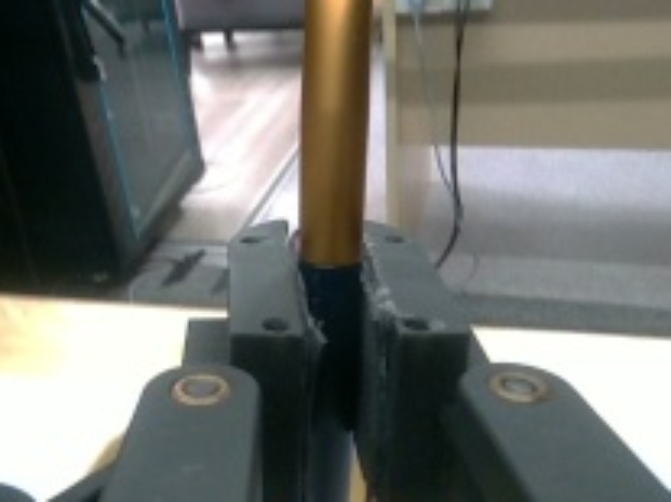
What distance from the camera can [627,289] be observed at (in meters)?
1.570

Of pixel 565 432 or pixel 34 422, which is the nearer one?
pixel 565 432

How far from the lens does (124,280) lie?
5.215ft

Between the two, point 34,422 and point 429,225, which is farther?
point 429,225

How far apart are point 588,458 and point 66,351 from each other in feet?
1.256

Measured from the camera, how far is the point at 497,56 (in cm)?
135.4

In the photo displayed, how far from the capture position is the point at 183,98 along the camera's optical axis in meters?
1.996

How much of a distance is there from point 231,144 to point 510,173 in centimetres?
93.5

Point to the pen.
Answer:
(335,95)

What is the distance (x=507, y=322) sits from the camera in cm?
150.1

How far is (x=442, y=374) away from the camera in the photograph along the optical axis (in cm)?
8.4

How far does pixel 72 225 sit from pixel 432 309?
1.446 metres

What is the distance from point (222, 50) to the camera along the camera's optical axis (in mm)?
3567

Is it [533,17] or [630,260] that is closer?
[533,17]

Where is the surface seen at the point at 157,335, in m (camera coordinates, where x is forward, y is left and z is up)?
(0.413, 0.107, -0.051)

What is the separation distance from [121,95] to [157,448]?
1.630 metres

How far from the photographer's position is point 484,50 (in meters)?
1.352

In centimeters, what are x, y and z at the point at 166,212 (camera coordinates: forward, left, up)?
(190.6, 46.3, 10.5)
